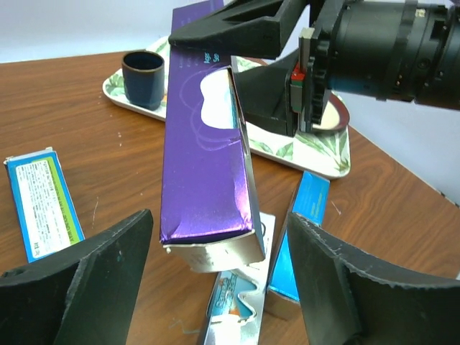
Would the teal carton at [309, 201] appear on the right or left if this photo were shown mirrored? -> left
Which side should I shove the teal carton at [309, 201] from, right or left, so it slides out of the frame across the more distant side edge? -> right
